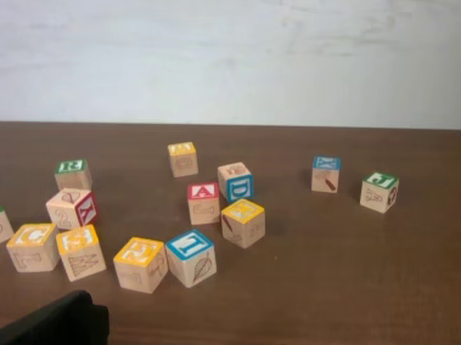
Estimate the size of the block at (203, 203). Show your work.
True size: about 4.2 cm
Edge pixels: (202, 184), (205, 224)
Size in the image = sqrt((205 - 202)^2 + (224 - 184)^2) = 40 px
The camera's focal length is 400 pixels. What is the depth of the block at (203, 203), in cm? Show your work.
Distance from the camera = focal length * true size / size in the image = 400 * 4.2 / 40 = 42.0 cm
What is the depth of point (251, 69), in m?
0.597
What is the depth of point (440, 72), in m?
0.599
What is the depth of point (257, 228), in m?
0.378
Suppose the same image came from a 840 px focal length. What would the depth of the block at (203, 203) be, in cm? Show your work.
Distance from the camera = focal length * true size / size in the image = 840 * 4.2 / 40 = 88.2 cm
